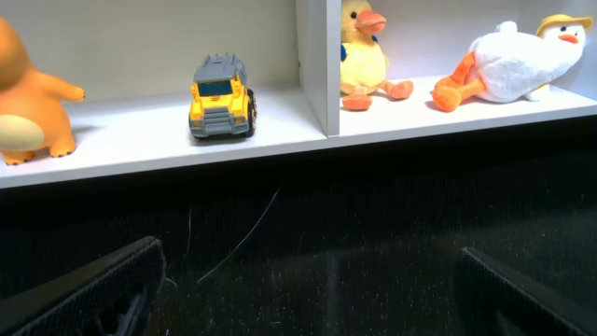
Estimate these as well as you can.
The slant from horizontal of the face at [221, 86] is 87°.
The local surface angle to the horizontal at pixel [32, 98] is 73°.
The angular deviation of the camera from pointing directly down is 56°.
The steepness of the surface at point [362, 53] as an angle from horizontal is 57°.
